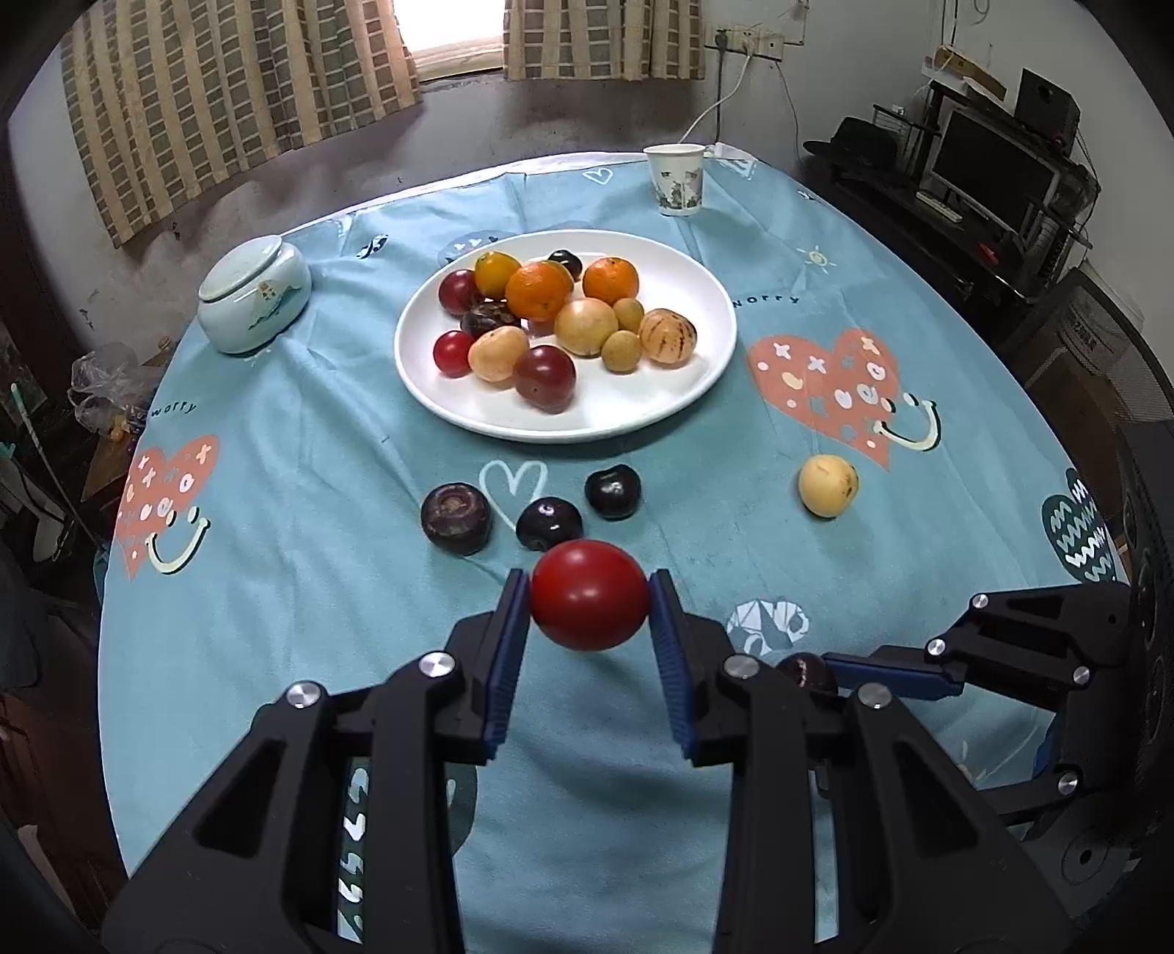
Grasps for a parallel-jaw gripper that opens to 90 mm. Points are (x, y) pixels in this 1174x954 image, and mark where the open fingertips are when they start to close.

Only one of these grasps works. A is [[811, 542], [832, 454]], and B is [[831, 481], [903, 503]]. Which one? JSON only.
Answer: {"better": "A", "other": "finger_hits_object"}

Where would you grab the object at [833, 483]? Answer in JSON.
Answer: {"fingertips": [[801, 445], [842, 545]]}

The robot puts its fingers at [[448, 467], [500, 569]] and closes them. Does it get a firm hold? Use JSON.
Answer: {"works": true}

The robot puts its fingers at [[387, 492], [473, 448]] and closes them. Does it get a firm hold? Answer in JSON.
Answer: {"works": false, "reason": "misses"}

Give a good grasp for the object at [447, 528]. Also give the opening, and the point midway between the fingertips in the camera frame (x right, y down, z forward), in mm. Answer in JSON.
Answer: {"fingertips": [[412, 547], [503, 494]], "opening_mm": 62, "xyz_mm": [-73, 32, 250]}

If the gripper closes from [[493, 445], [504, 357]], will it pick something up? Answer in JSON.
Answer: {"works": false, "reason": "slips"}

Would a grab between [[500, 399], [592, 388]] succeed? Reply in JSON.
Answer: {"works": true}

